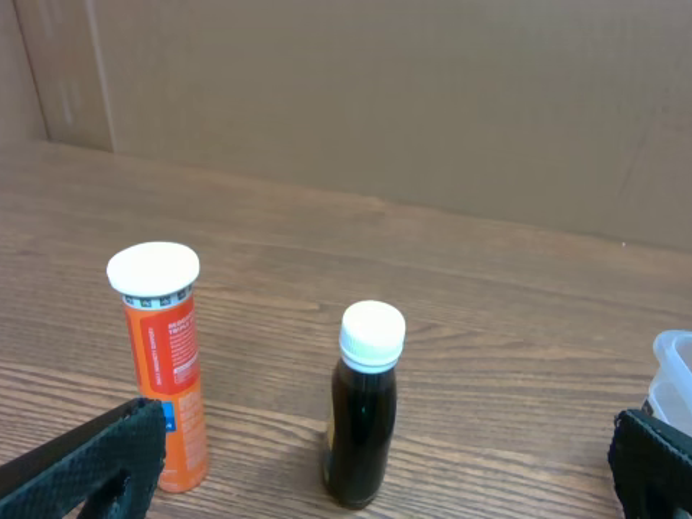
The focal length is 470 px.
### Determine the distance from the point at column 104, row 142 to the point at column 511, row 489.
1) 648 mm
2) 333 mm
3) 171 mm
4) 88 mm
1

### Estimate how far from the lens the point at column 511, row 489 is.
1) 267 mm
2) 1083 mm
3) 537 mm
1

### Nearer to camera: the point at column 431, row 398, or the point at column 104, row 142?
1) the point at column 431, row 398
2) the point at column 104, row 142
1

### camera to the point at column 482, row 365 distance pls
1) 197 mm
2) 647 mm
3) 357 mm
3

### I'd like to know which is nearer the camera: the point at column 379, row 291 or the point at column 401, row 78.
1) the point at column 379, row 291
2) the point at column 401, row 78
1

### depth from camera for the point at column 302, row 302
1) 198 mm
2) 409 mm
2

